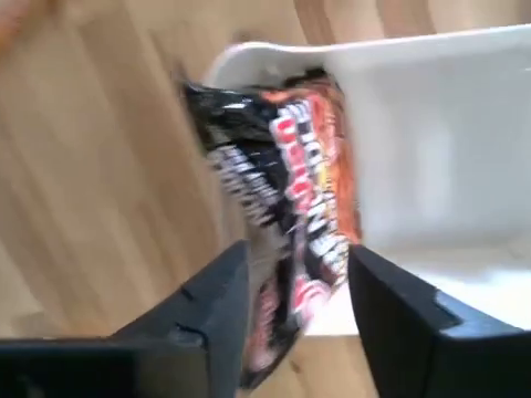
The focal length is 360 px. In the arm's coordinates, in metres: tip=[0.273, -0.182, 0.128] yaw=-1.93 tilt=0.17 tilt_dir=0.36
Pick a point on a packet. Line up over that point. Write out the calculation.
Packet: at (282, 210)
Spot straight below the gripper: (305, 181)
Offset right in the image ≈ -0.008 m
Offset up in the image ≈ 0.009 m (measured in the arm's xy plane; from this camera angle, the point appears below the landing spot)
Image right, in the arm's axes = (cos(yaw), sin(yaw)) = (cos(-1.93), sin(-1.93)) = (-0.352, -0.936)
Image up, in the arm's axes = (-sin(yaw), cos(yaw)) = (0.936, -0.352)
Move = offset right × image right + offset up × image up = -0.008 × (-0.352, -0.936) + 0.009 × (0.936, -0.352) = (0.011, 0.004) m
New position = tip + move = (0.273, -0.182) + (0.011, 0.004) = (0.284, -0.178) m
Distance to move = √(0.011² + 0.004²) = 0.012 m
Lined up to begin with (within 0.02 m)? 0.012 < 0.02, so yes
